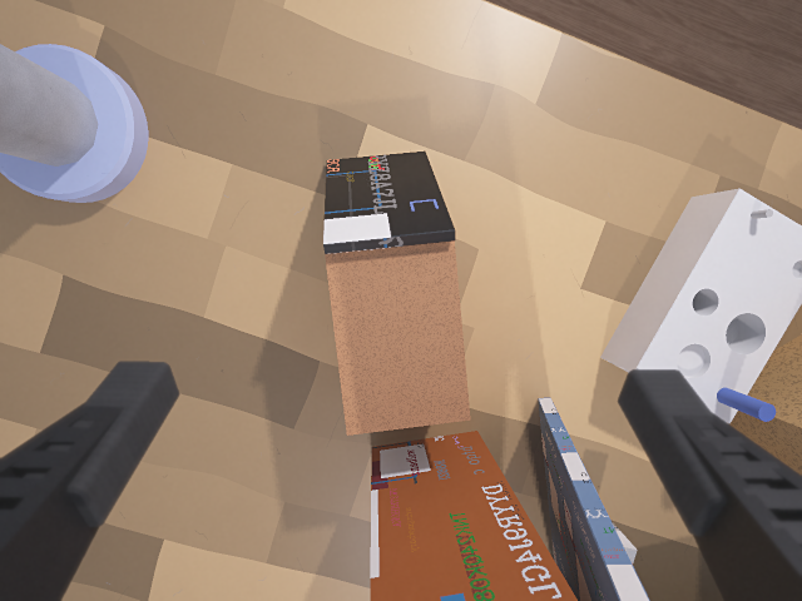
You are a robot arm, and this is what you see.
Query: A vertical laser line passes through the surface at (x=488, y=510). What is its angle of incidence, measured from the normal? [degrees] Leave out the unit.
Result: 90
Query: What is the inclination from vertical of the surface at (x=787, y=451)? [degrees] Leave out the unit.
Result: 0
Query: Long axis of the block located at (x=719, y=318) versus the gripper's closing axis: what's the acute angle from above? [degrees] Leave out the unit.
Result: 63
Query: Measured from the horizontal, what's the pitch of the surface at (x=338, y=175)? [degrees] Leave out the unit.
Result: 55
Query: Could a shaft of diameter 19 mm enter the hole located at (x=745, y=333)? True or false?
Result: true
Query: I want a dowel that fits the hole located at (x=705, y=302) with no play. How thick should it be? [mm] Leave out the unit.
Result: 17
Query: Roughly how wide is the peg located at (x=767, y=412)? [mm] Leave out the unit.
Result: 11
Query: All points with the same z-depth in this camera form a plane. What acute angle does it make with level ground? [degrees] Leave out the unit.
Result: 7
